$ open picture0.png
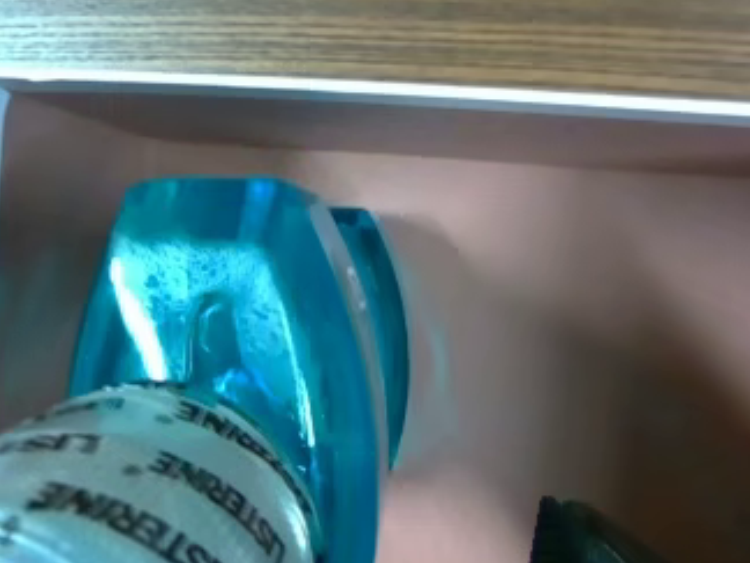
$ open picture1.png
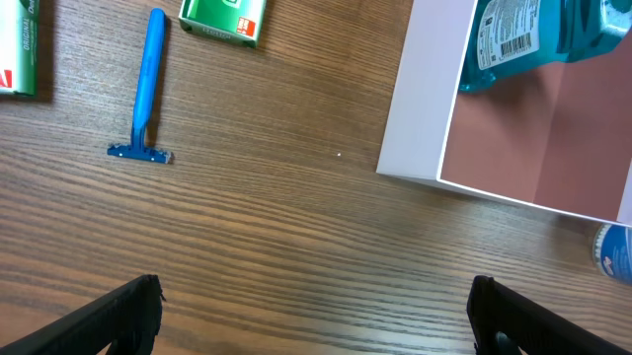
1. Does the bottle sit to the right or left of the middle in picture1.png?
Right.
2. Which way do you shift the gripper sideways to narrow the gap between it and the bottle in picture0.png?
Left.
